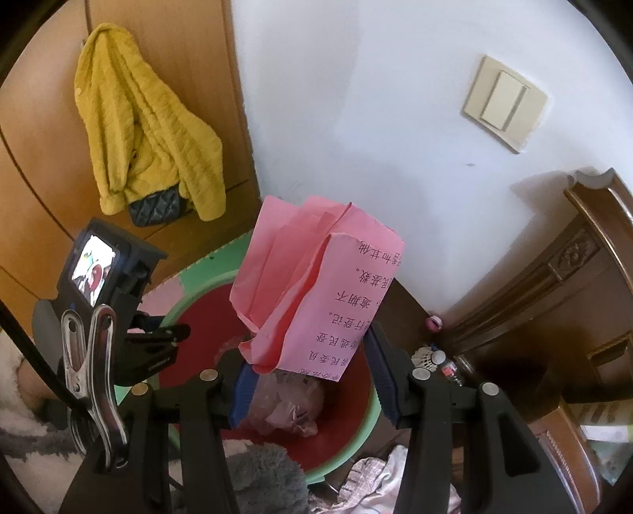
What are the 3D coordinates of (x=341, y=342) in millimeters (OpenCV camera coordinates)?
(11, 36, 108)

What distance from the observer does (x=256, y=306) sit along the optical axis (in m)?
0.10

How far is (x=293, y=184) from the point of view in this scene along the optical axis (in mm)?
761

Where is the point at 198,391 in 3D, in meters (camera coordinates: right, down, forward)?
(-0.040, 0.043, 0.068)

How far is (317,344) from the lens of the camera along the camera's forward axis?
103 millimetres

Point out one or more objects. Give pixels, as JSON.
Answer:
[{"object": "bin", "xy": [355, 411]}]

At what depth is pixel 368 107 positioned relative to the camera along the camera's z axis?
34.1 centimetres

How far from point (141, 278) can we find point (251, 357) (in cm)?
10.4

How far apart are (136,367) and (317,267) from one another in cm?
15.2

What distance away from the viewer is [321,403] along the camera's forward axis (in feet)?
1.08

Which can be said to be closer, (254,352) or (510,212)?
(254,352)

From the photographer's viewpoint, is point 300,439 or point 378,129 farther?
point 378,129

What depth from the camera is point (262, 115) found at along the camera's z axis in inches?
25.99

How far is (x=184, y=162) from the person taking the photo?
0.61 meters

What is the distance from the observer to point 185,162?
2.025 ft

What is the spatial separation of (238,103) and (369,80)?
0.61 metres

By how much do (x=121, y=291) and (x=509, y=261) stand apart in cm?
43.2

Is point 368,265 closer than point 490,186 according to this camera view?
Yes
